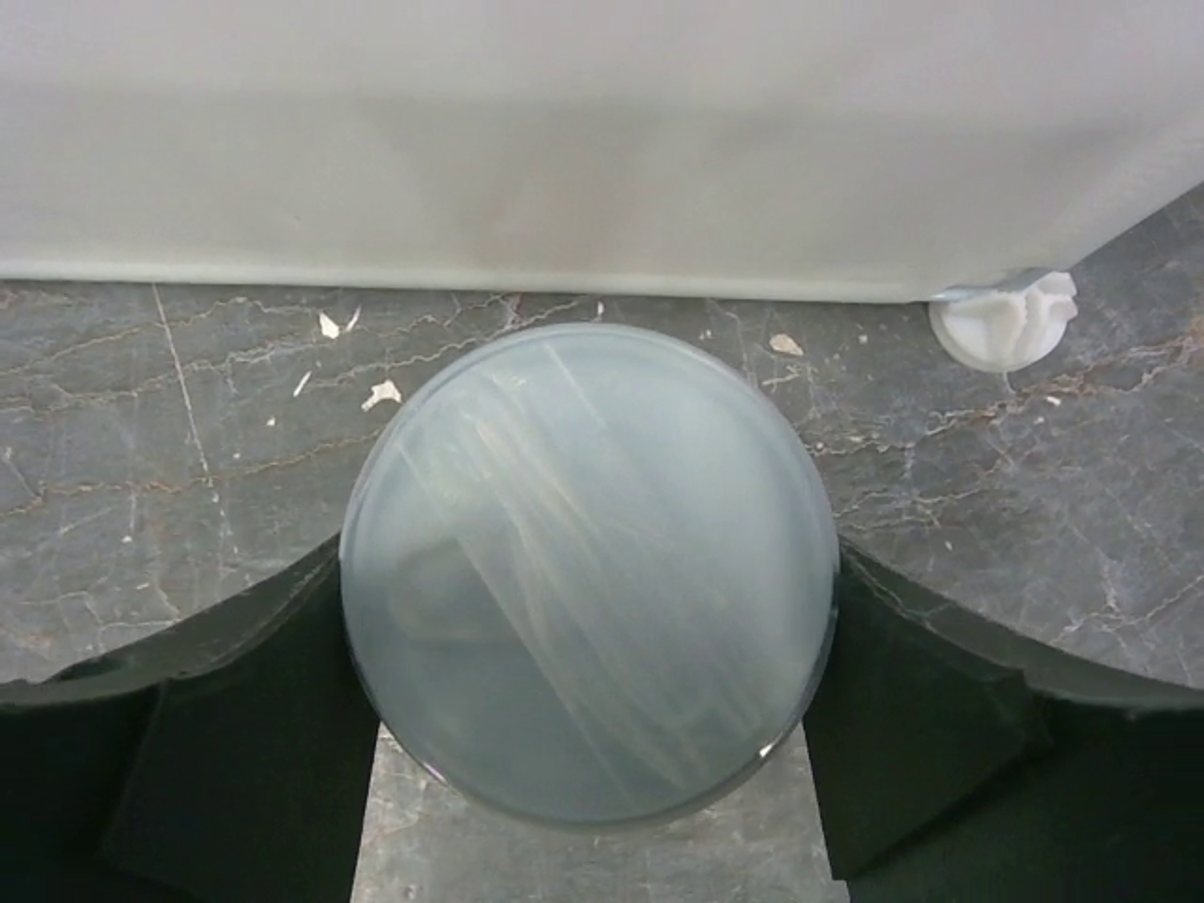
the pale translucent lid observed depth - 4.1 inches
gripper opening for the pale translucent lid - 2.8 inches
